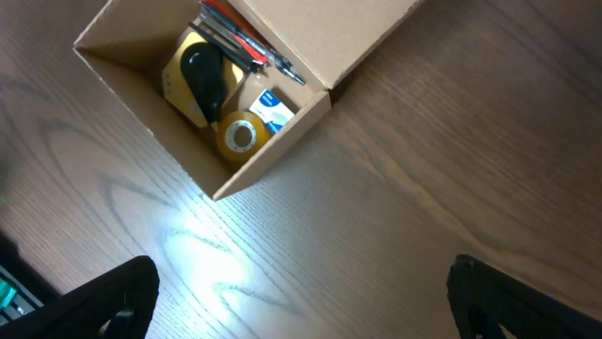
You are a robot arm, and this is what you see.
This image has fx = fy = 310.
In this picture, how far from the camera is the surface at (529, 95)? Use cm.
31.0

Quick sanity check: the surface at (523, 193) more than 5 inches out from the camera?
yes

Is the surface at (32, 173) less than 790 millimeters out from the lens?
yes

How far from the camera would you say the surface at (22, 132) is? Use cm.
39.6

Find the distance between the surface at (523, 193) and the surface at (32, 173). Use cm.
59.3

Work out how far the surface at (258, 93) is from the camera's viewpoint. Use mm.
344

